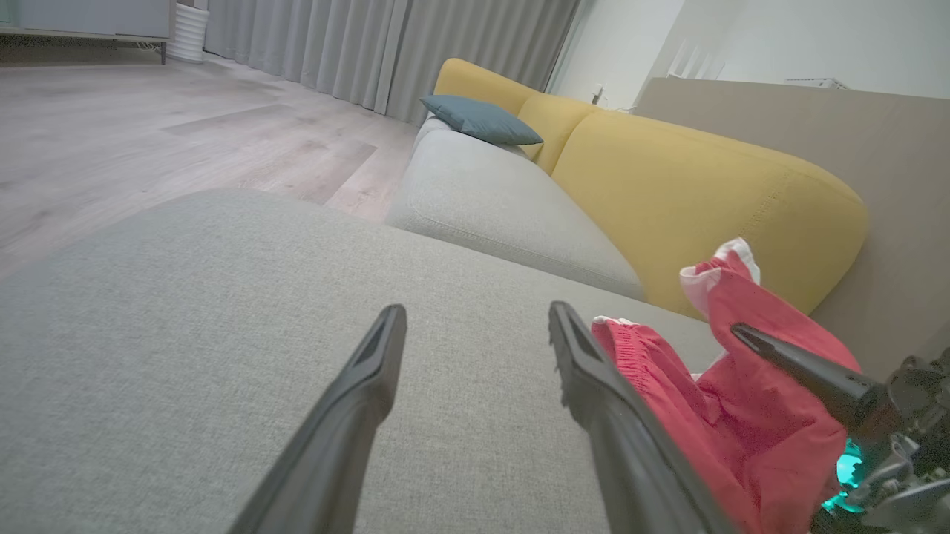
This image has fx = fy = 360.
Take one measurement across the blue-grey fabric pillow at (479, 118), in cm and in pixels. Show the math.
Real span ≈ 64.9 cm
Edge pixels: (422, 98), (542, 141)
Apparent span = √((542 − 422)² + (141 − 98)²) = 127 px
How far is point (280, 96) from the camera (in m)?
2.622
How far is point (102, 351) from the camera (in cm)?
20.1
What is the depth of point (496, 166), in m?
1.149
